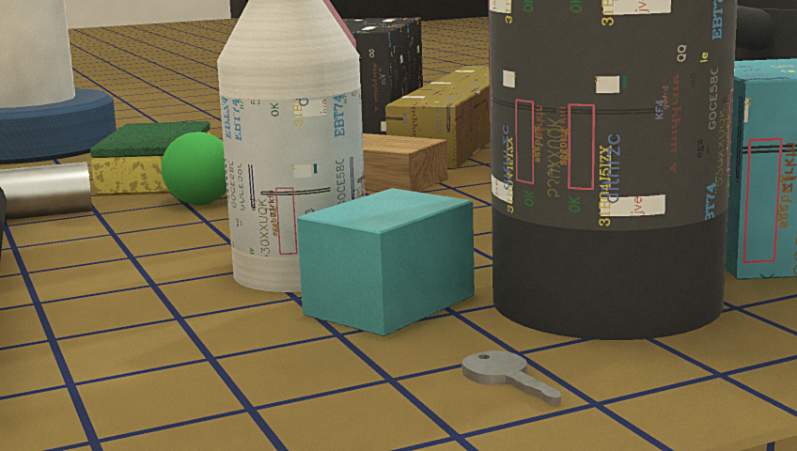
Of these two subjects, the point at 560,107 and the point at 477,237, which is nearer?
the point at 560,107

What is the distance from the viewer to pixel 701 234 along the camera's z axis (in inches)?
15.06

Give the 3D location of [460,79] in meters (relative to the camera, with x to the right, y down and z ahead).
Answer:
(0.044, -0.104, 0.777)

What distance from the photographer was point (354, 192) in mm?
453

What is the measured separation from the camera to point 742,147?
0.43 meters

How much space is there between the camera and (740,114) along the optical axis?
0.43 m

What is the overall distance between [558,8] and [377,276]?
11.2 cm

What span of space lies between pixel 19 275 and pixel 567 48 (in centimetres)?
26.7

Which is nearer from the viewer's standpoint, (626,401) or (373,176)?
(626,401)

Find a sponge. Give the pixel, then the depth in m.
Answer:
(136, 157), 0.626 m

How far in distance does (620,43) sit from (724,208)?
0.255ft

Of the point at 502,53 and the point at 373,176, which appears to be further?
the point at 373,176

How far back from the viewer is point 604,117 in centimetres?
36.4

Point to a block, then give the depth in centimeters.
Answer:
[386, 259], 38.9 centimeters

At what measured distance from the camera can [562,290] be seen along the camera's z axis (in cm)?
38.5

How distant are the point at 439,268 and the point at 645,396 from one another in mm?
105

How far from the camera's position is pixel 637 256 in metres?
0.38

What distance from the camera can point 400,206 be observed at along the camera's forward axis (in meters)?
0.42

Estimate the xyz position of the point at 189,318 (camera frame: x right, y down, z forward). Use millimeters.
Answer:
(-81, 36, 422)
